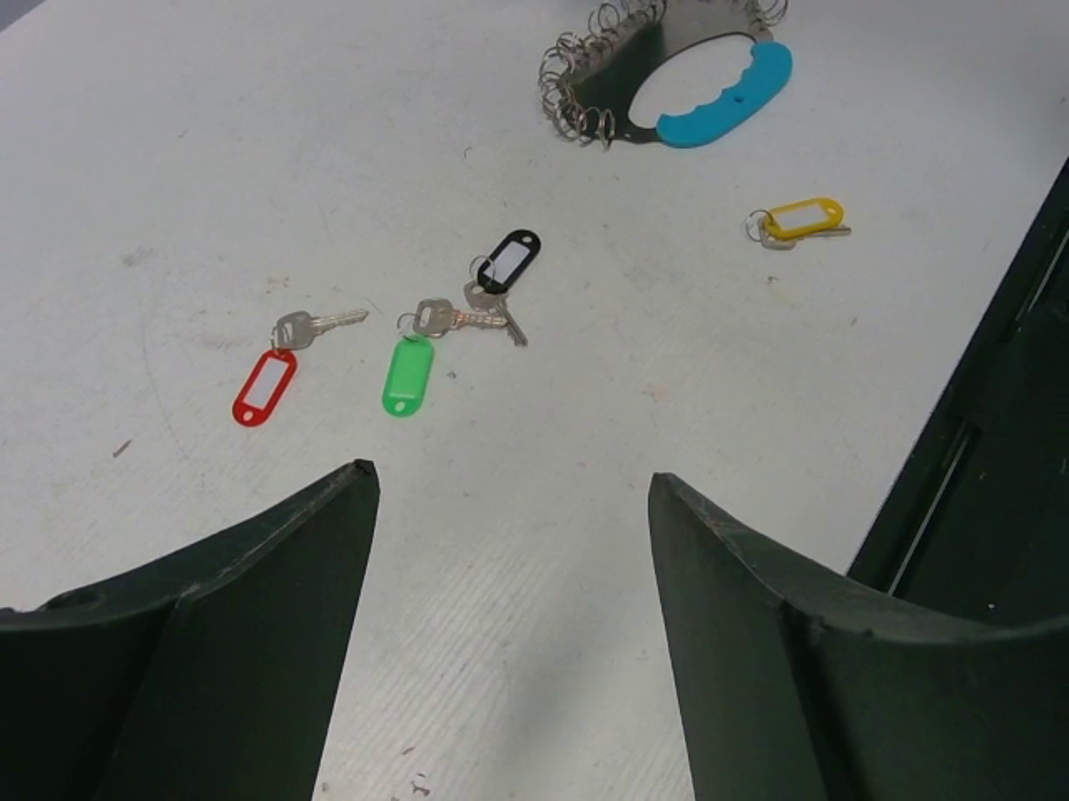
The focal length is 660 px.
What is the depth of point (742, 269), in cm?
37.9
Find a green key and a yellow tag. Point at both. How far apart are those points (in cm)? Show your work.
Green key: pixel (413, 354), depth ~ 36.5 cm
Yellow tag: pixel (795, 221), depth ~ 38.8 cm
Difference across the image ~ 23.7 cm
Depth difference = 38.8 - 36.5 = 2.3 cm
Distance = sqrt(difference across the image**2 + depth difference**2) = sqrt(23.7**2 + 2.3**2) = 23.8 cm
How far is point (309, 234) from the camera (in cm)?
40.6
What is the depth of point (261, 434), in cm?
35.5
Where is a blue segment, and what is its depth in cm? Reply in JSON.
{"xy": [765, 75], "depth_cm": 43.4}
